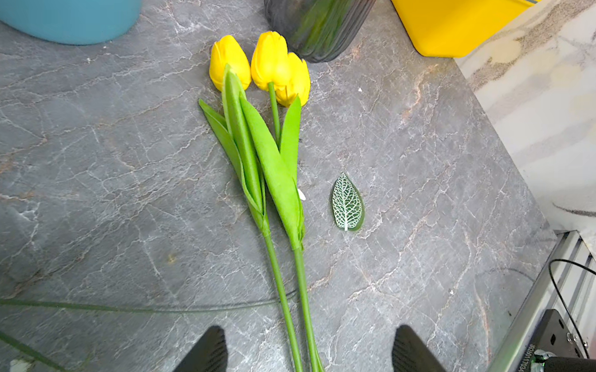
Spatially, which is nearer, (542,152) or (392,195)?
(392,195)

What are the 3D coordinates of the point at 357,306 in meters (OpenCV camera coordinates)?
(0.050, 0.093, 0.250)

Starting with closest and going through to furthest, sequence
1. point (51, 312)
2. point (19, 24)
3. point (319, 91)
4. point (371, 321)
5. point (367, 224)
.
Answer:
1. point (51, 312)
2. point (19, 24)
3. point (371, 321)
4. point (367, 224)
5. point (319, 91)

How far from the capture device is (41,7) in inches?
6.85

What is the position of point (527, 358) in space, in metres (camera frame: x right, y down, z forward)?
(0.247, 0.174, 0.319)

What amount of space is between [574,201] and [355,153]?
0.463m

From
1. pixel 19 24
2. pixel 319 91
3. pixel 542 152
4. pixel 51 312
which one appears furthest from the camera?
pixel 542 152

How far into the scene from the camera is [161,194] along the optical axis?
0.670 ft

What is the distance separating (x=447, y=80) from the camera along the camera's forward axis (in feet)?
1.539

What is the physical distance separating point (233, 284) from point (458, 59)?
58.6cm

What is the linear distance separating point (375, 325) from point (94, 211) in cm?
22.1

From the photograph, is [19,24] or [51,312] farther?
[19,24]

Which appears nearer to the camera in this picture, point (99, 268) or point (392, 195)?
point (99, 268)

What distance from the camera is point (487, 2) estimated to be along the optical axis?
1.222 ft

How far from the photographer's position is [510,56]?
50.6cm

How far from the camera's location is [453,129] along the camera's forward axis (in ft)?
1.399

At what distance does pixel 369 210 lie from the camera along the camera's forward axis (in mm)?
292

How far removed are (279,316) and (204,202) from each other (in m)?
0.094

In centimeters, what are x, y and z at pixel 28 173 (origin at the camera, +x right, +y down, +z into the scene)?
(-15.3, -0.7, 17.3)

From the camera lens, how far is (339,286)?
0.815 feet

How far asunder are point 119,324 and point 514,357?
14.62 inches

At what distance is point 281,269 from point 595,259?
0.599 m

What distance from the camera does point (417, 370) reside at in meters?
0.074
